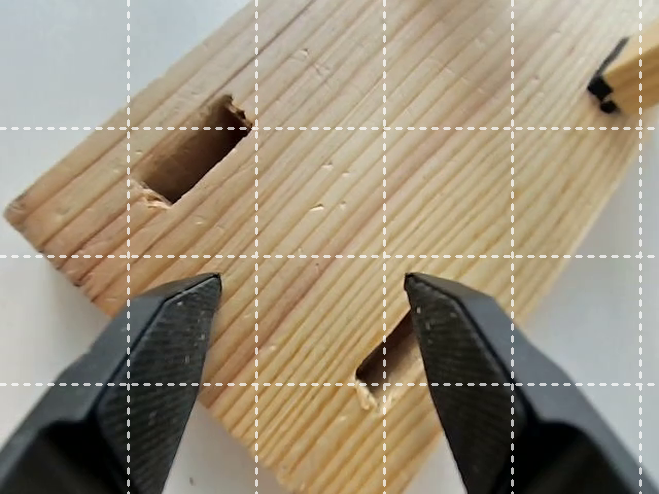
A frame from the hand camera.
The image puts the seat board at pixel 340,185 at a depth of 11.2 cm.
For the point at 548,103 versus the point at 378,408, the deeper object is the point at 548,103.
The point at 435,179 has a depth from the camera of 11.9 cm.
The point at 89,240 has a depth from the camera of 9.7 cm.
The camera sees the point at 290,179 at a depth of 11.0 cm.
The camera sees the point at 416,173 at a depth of 11.8 cm.
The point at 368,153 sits 11.5 cm from the camera.
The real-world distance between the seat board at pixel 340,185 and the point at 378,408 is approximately 7.8 cm.
